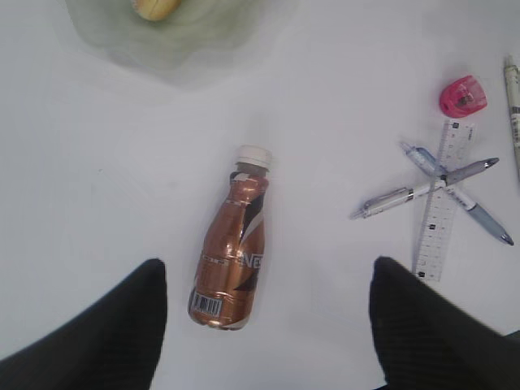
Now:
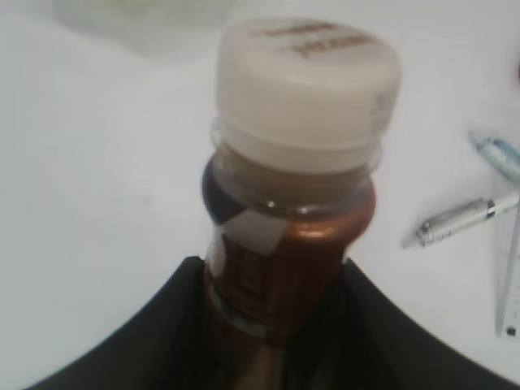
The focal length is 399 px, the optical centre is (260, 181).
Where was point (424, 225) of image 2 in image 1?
[365, 204]
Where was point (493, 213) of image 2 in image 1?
[412, 197]
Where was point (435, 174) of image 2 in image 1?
[376, 169]
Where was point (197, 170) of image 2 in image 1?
[212, 164]
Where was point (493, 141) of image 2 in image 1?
[416, 149]
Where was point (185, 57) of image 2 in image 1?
[204, 82]
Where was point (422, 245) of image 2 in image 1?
[364, 217]
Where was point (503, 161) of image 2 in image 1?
[422, 162]
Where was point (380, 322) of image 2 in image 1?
on the gripper
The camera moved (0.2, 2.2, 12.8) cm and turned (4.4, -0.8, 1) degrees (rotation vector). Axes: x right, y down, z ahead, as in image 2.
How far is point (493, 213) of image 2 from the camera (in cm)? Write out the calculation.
Match in image 1: (412, 197)
Lens distortion: small
With the camera's turn undone = (412, 197) rotated by (-4.4, 0.8, -1) degrees = (420, 225)
Disparity in x = 420 - 493 = -73 px
Pixels from centre = 420 - 260 = 160 px
Depth = (focal length × move right - pixels from centre × move ahead) / disparity = (399 × 0.2 - 160 × 12.8) / (-73) = (79.8 - 2048) / (-73) = -1968.2 / (-73) = 27.0 cm
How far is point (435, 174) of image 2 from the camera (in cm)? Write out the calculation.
Match in image 1: (376, 169)
Lens distortion: small
With the camera's turn undone = (376, 169) rotated by (-4.4, 0.8, -1) degrees = (382, 198)
Disparity in x = 382 - 435 = -53 px
Pixels from centre = 382 - 260 = 122 px
Depth = (focal length × move right - pixels from centre × move ahead) / disparity = (399 × 0.2 - 122 × 12.8) / (-53) = (79.8 - 1561.6) / (-53) = -1481.8 / (-53) = 28.0 cm
